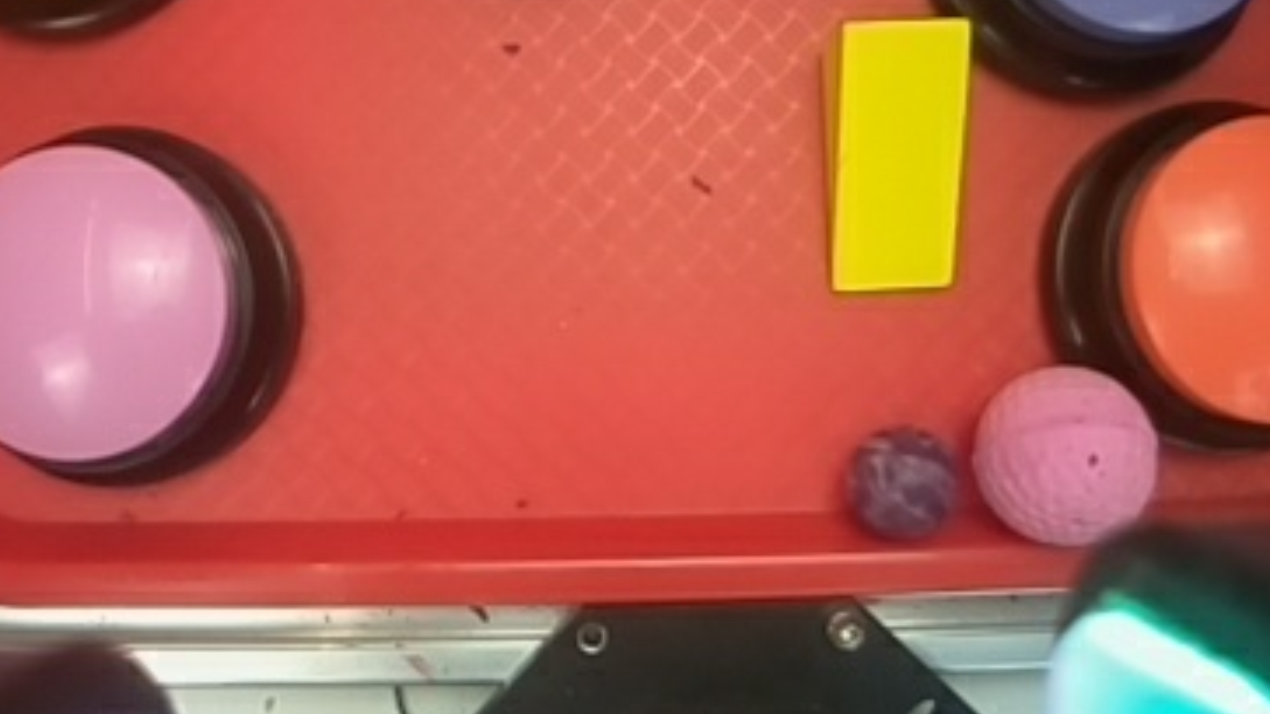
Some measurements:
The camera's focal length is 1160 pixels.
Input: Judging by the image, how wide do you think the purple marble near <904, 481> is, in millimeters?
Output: roughly 25 millimeters
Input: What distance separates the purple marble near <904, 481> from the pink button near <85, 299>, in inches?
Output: The distance is about 7.3 inches.
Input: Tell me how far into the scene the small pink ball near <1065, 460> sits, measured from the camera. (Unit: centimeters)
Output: The camera is 24.8 centimeters from the small pink ball near <1065, 460>.
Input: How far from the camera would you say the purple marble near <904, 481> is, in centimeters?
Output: I'd say 26.1 centimeters.
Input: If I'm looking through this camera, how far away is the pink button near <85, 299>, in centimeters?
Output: 24.5 centimeters from the camera.
